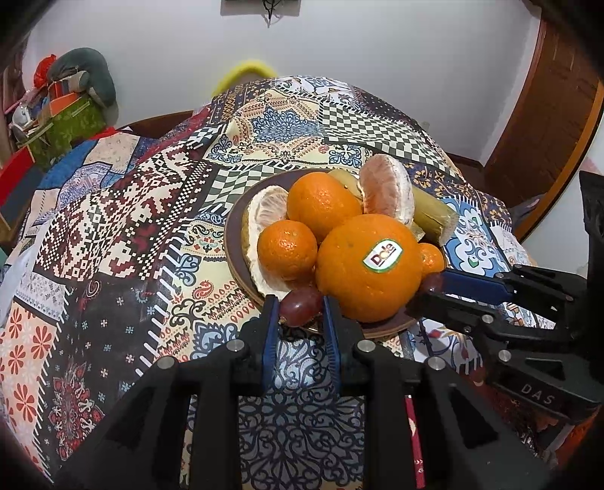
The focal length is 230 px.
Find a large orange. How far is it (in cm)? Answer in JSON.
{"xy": [370, 259], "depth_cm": 11.2}
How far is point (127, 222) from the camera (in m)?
0.16
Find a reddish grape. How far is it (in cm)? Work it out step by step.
Location: (301, 307)
Opposite edges: (291, 291), (309, 322)
Apparent span = √((309 − 291)² + (322 − 291)²) = 36 px
Real span ≈ 2.0 cm
Distance from the camera = focal length × real span / apparent span = 230 × 2.0 / 36 = 12.8 cm
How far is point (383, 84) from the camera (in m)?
1.16
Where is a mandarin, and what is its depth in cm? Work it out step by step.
Location: (286, 249)
Opposite edges: (287, 219), (287, 280)
Apparent span = 280 − 219 = 61 px
Real span ≈ 3.6 cm
Distance from the camera = focal length × real span / apparent span = 230 × 3.6 / 61 = 13.6 cm
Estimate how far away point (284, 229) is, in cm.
13.5
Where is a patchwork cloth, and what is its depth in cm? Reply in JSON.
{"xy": [131, 281], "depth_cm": 13.6}
